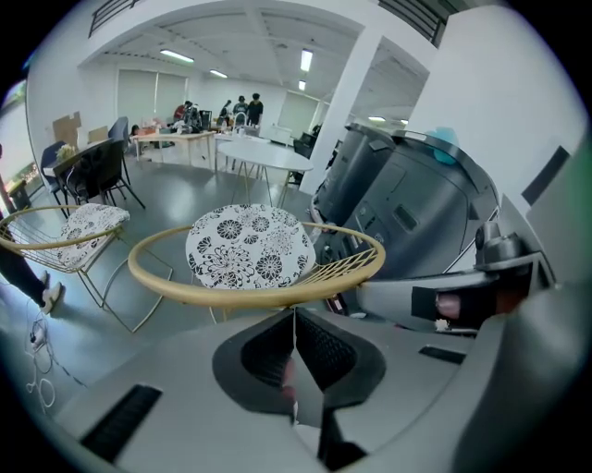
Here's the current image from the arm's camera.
Question: Does the spot at pixel 330,253 lie beyond 2000 millimetres of the camera? Reply YES or NO.
Answer: NO

Question: The spot at pixel 361,291 and the spot at pixel 363,357: which of them is farther from the lens?
Answer: spot at pixel 361,291

Question: Is the camera more than 200 millimetres away from the spot at pixel 289,242? Reply YES or NO.
Answer: YES

Question: Range to the spot at pixel 197,236? Answer in millimeters. Digits only.
Answer: 357

Question: Give me the range from the camera to the spot at pixel 304,242. Answer in millimeters. Digits only.
Answer: 462

Question: Camera distance of the spot at pixel 272,253? Answer in millimeters. Digits only.
Answer: 407

Question: Using depth, how far is the spot at pixel 361,291 from the spot at pixel 289,242? Answer in millimeters. Digits only.
Answer: 341

Question: In three-dimensional space, how far apart are the spot at pixel 304,242 and the spot at pixel 330,253? Answer in millimeters. Digits only.
Answer: 431

